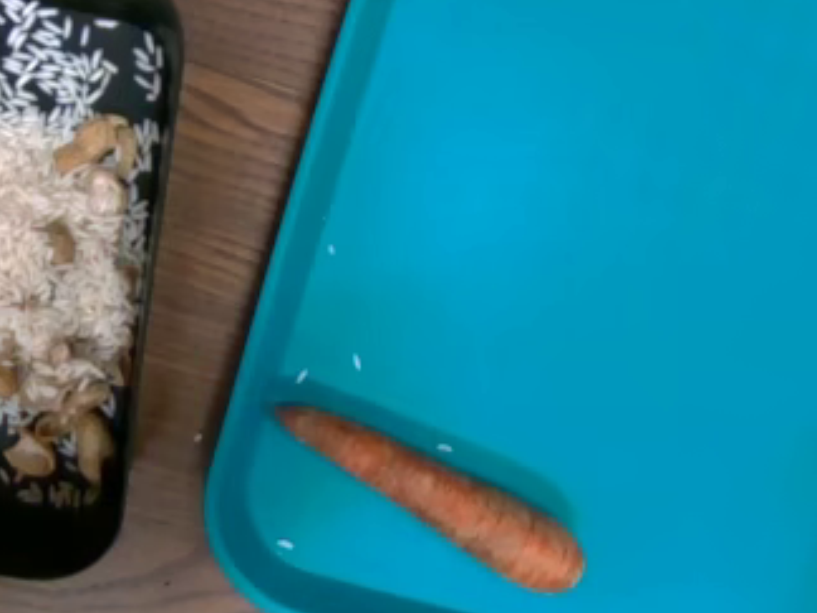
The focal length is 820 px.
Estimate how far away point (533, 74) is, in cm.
27.6
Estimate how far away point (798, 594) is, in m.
0.330
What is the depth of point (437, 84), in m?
0.274
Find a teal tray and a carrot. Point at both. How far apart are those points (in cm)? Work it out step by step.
Teal tray: at (717, 258), depth ~ 29.6 cm
Carrot: at (515, 538), depth ~ 28.7 cm
Offset across the image ~ 12.5 cm
Depth offset = 29.6 - 28.7 = 0.9 cm
Distance = sqrt(offset across the image**2 + depth offset**2) = sqrt(12.5**2 + 0.9**2) = 12.5 cm
